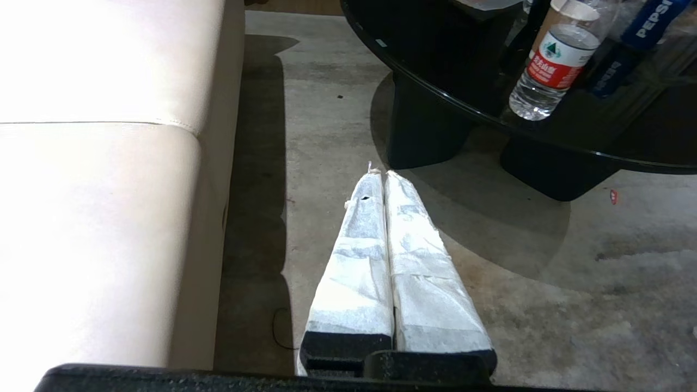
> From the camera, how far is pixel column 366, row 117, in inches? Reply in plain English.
I'd estimate 44.9 inches.
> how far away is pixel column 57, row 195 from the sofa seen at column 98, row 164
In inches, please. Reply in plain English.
They're about 2.0 inches apart.
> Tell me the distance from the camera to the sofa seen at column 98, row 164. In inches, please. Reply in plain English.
15.2 inches from the camera.
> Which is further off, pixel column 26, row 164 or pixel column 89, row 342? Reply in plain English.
Pixel column 26, row 164, by depth.
